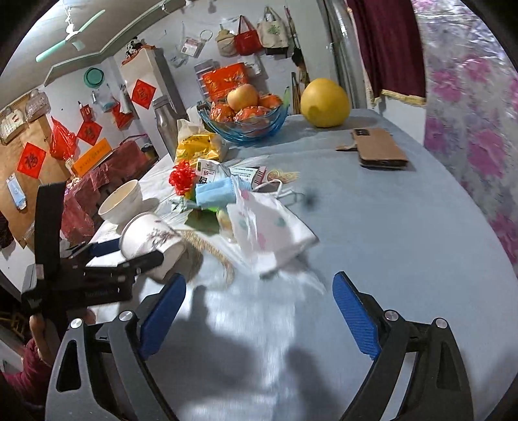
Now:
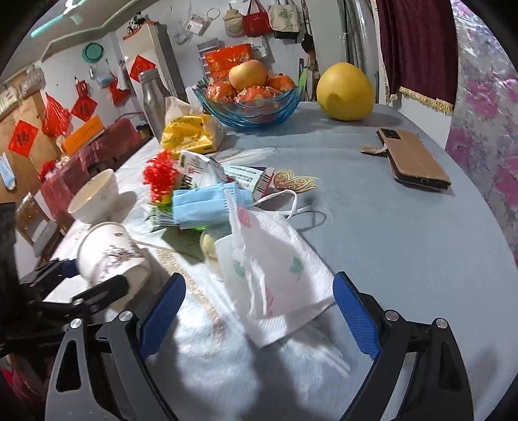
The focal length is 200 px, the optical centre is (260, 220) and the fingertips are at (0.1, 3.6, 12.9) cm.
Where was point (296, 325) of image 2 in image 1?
[283, 259]
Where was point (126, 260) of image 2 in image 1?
[169, 238]
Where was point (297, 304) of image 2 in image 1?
[282, 245]
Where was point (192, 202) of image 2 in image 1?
[210, 189]
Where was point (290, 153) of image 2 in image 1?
[280, 157]
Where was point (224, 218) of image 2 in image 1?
[232, 198]
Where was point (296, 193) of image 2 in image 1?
[283, 182]
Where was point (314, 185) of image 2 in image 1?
[297, 177]
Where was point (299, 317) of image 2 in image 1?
[285, 253]
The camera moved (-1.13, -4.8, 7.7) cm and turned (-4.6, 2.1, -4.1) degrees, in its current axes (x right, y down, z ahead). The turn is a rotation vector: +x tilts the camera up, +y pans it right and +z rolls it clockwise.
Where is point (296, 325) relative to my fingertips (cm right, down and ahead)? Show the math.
In image 1: (283, 259)
Lens distortion: too large to triangulate
Estimated depth ≈ 12.8 cm
Right of the camera ≈ 2.6 cm
Down from the camera ≈ 7.6 cm
From the fingertips = (right, down, depth) - fingertips = (2.6, 7.6, 12.8) - (0.1, 3.6, 12.9) = (2.5, 4.0, -0.1) cm
Between the fingers? no
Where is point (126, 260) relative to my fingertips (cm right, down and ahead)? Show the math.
In image 1: (169, 238)
Lens distortion: too large to triangulate
Estimated depth ≈ 13.2 cm
Right of the camera ≈ -10.7 cm
Down from the camera ≈ 3.2 cm
From the fingertips = (right, down, depth) - fingertips = (-10.7, 3.2, 13.2) - (0.1, 3.6, 12.9) = (-10.8, -0.4, 0.3) cm
Between the fingers? no
